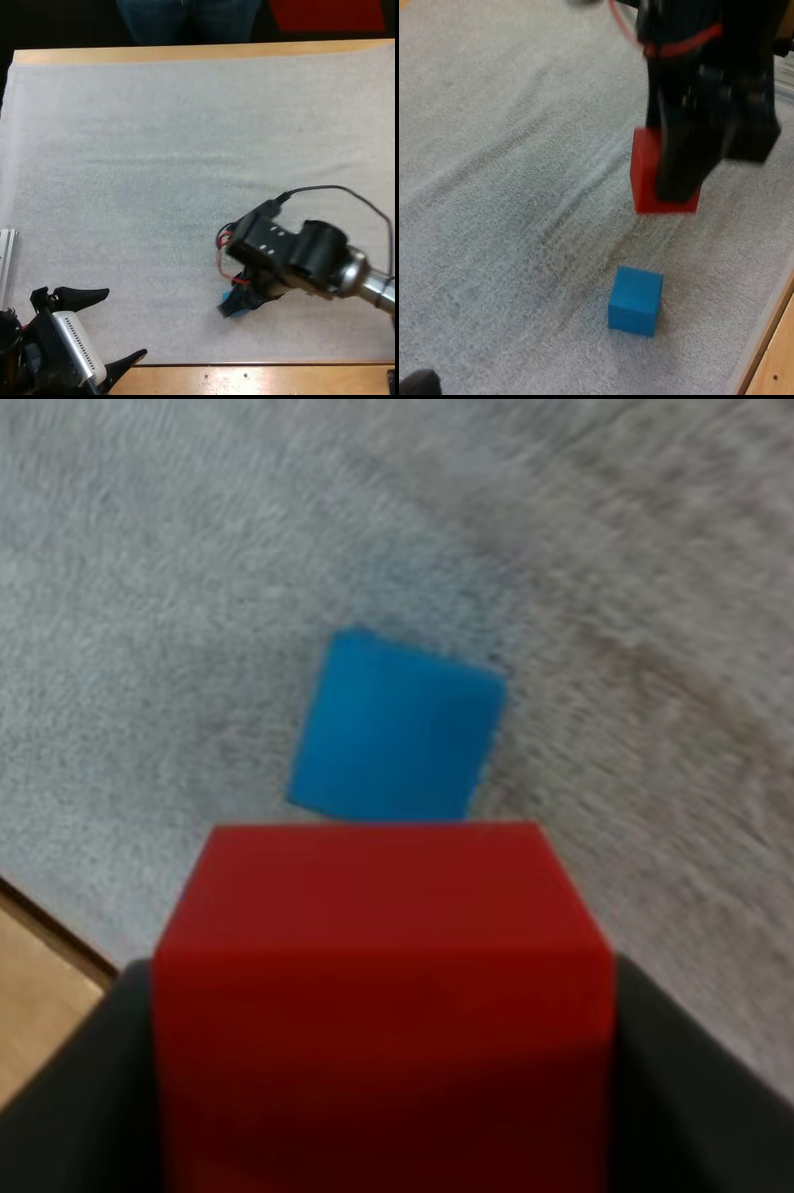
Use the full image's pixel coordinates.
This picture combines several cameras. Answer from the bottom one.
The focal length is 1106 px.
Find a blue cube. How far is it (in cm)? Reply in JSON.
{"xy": [399, 731], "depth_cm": 25.4}
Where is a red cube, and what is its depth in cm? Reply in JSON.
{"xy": [383, 992], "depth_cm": 10.0}
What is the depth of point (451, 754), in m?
0.252
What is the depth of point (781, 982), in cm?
28.8
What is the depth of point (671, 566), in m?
0.274
